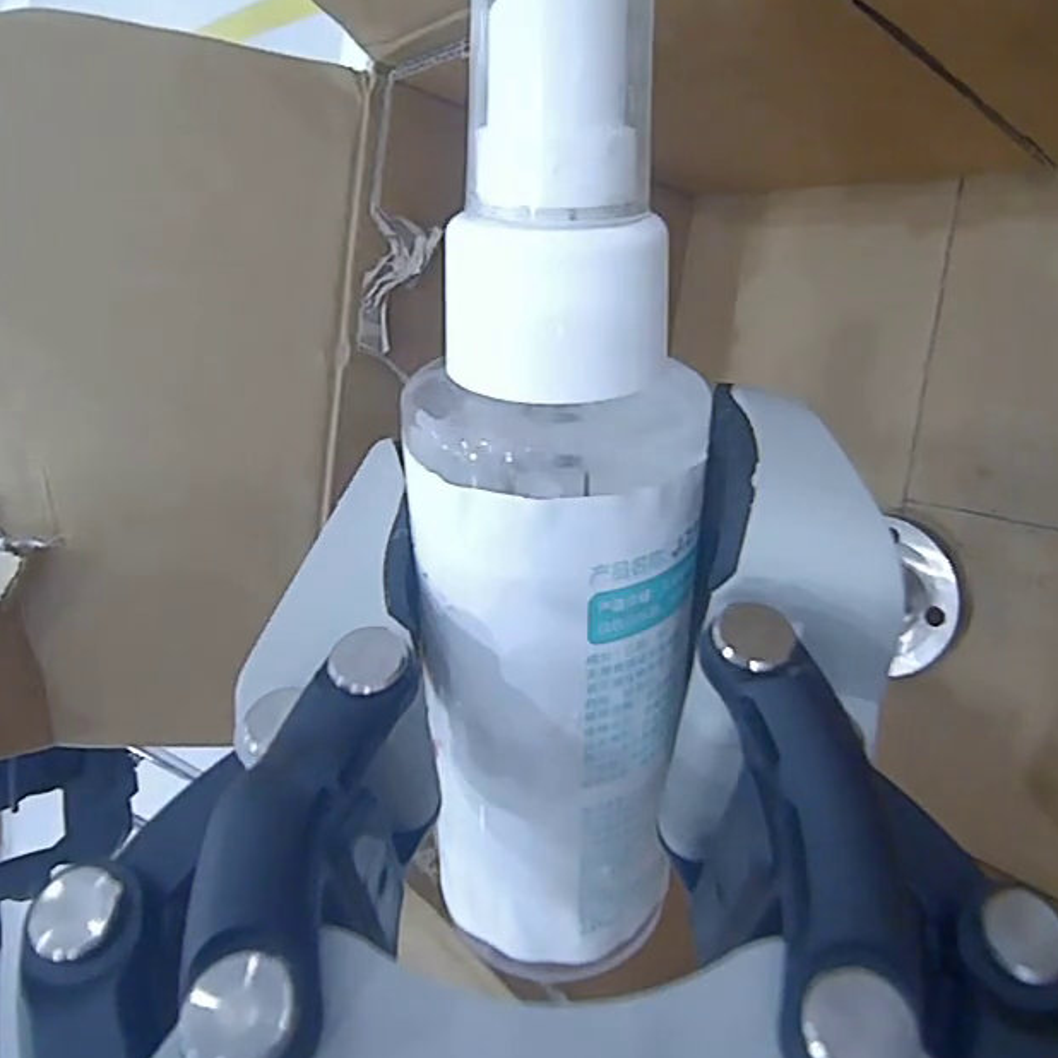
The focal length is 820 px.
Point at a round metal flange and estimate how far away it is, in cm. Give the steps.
Location: (939, 608)
Endpoints: (928, 531), (929, 666)
Size in the image = √((929 − 928)² + (666 − 531)²) = 135 px
True size ≈ 4.4 cm
Depth = focal length × true size ÷ size in the image = 820 × 4.4 ÷ 135 = 26.7 cm
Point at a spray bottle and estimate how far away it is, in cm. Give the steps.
Location: (558, 433)
Endpoints: (404, 452), (706, 452)
Size in the image = 706 − 404 = 302 px
True size ≈ 3.7 cm
Depth = focal length × true size ÷ size in the image = 820 × 3.7 ÷ 302 = 10.0 cm
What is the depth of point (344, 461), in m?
0.281
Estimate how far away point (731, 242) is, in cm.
33.8
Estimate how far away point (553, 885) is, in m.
0.117
